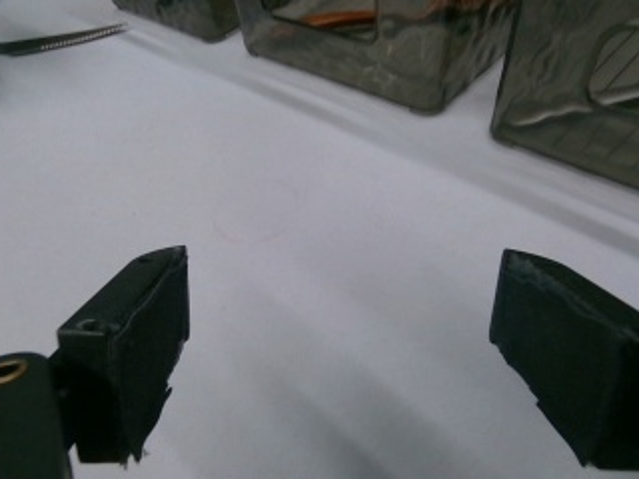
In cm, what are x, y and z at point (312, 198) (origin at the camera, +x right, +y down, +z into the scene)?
(-0.3, -1.8, 19.3)

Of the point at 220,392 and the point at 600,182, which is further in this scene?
the point at 600,182

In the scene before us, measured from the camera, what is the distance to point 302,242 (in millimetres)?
178

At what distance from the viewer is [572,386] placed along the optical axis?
76 millimetres

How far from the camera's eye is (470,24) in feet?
0.676

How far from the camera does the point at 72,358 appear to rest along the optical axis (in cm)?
6.2

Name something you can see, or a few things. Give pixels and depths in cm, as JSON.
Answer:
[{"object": "knife", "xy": [2, 46], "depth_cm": 34.1}]

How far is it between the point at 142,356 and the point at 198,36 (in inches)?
11.67

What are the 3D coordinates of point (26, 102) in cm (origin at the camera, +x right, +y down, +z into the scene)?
(-20.1, -9.4, 28.6)

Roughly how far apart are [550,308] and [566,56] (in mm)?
122

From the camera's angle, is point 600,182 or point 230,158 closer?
point 600,182

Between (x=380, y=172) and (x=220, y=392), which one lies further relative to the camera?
(x=380, y=172)

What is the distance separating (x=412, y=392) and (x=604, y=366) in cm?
7.4

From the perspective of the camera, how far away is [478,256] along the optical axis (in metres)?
0.163

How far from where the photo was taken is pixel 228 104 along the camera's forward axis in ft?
0.820

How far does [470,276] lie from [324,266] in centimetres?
5.3

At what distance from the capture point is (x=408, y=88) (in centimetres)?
21.7

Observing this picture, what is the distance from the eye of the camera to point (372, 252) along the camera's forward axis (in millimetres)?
171
